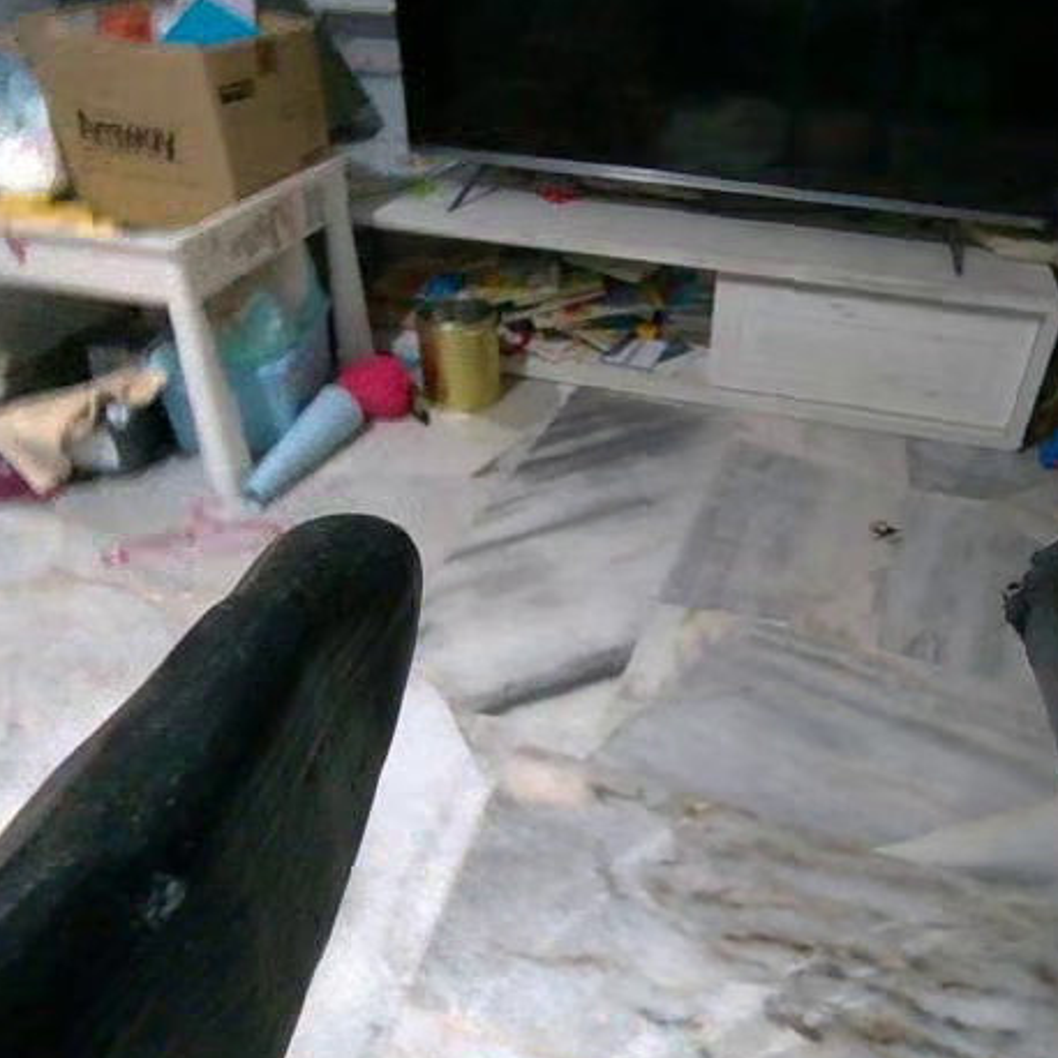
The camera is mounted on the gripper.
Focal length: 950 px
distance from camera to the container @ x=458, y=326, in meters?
1.544
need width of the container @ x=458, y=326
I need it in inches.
5.0
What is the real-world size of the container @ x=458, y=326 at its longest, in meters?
0.184
